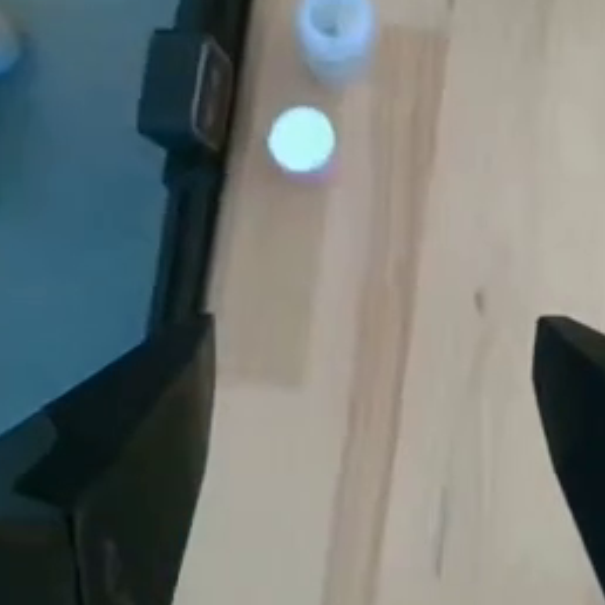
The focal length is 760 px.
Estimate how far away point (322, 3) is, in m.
0.311
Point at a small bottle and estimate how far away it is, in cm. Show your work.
Position in the image: (338, 12)
Endpoints: (298, 34), (376, 34)
Size in the image = 376 − 298 = 78 px
True size ≈ 3.2 cm
Depth = focal length × true size / size in the image = 760 × 3.2 / 78 = 31.2 cm
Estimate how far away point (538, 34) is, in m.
0.363
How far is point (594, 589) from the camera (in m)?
0.337
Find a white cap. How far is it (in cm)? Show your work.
Position in the image: (301, 137)
Endpoints: (301, 106), (301, 174)
Size in the image = 174 − 106 = 68 px
True size ≈ 2.7 cm
Depth = focal length × true size / size in the image = 760 × 2.7 / 68 = 30.2 cm
